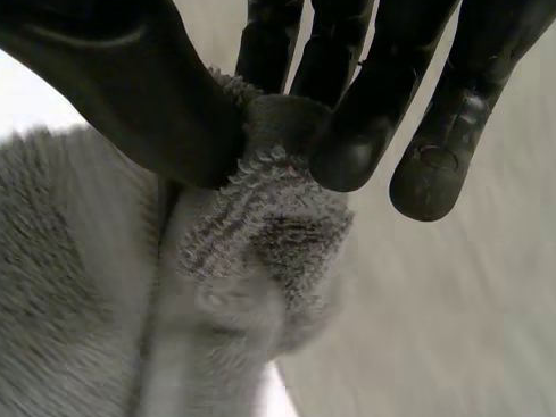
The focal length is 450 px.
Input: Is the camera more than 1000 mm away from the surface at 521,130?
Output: no
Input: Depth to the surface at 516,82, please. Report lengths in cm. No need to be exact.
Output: 53
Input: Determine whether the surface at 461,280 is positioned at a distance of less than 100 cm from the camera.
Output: yes
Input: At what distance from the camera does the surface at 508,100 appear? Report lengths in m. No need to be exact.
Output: 0.53
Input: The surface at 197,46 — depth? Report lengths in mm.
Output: 645
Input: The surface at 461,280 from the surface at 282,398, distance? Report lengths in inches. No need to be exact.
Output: 11
